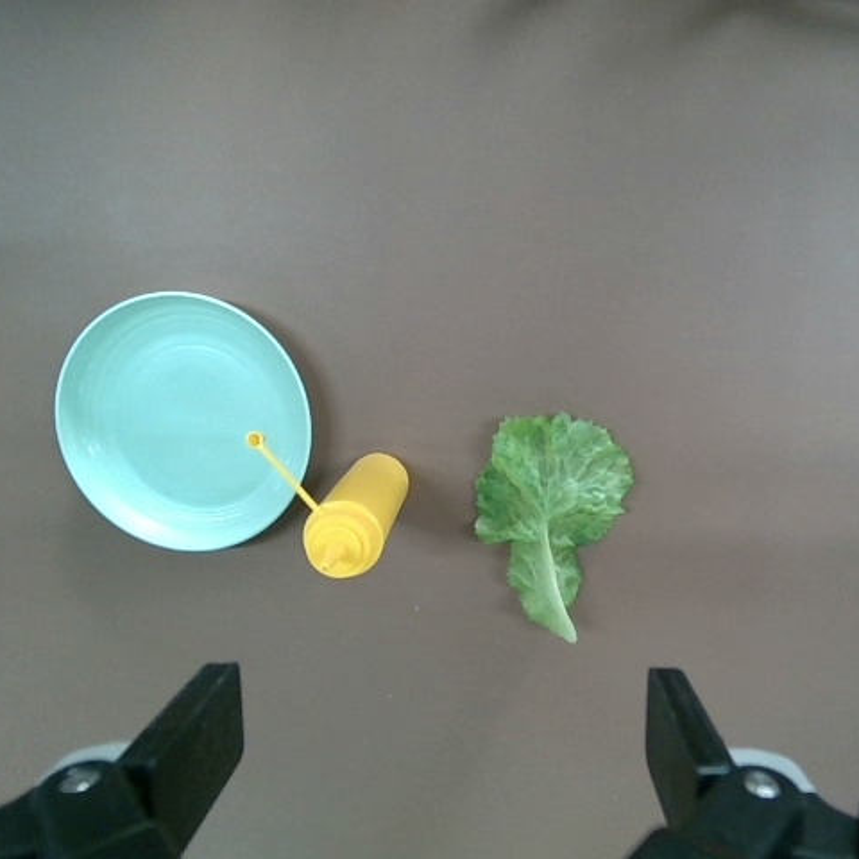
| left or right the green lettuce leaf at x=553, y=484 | right |
